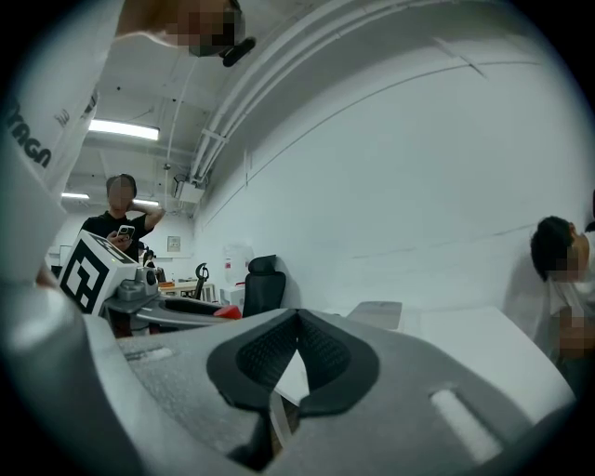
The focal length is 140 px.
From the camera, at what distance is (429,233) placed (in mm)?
518

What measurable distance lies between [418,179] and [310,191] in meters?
0.694

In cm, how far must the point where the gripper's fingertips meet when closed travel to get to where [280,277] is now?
98.3

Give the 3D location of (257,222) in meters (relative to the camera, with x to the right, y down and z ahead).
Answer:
(-0.442, -0.169, 1.459)

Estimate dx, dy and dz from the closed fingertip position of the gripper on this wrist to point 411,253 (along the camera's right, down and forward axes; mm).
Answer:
(550, 18, 462)

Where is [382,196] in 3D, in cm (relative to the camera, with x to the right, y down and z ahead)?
(45.2, -22.6, 67.5)

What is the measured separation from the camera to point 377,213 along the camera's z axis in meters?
0.691

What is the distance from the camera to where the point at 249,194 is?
5.286 feet

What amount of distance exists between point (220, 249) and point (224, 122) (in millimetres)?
1913

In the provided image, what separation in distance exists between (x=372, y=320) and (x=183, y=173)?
12.891 feet

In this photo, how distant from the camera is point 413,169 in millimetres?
563

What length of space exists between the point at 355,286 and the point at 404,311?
29.4 cm

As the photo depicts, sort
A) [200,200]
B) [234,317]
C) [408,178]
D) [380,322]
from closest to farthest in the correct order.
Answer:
1. [234,317]
2. [380,322]
3. [408,178]
4. [200,200]

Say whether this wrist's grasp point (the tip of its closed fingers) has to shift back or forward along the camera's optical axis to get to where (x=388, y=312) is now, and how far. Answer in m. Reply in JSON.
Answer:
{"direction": "forward", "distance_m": 0.339}

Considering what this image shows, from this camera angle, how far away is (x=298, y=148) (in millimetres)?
1109

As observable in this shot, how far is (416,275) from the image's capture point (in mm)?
542

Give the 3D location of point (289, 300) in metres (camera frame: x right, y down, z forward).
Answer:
(-0.073, 0.507, 1.088)

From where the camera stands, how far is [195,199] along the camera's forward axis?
3.033m

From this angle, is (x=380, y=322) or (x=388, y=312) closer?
(x=380, y=322)

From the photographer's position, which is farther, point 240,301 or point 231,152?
point 231,152

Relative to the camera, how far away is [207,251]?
9.073 feet

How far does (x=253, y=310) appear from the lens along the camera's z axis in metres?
1.103

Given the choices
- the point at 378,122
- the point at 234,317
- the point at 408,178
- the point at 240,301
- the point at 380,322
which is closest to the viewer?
the point at 234,317

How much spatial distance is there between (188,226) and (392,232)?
5621mm

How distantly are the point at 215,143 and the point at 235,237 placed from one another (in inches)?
53.95

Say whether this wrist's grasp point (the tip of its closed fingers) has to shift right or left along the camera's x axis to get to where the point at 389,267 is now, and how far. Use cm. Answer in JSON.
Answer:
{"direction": "right", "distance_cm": 46.8}

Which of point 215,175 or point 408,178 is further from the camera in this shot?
point 215,175
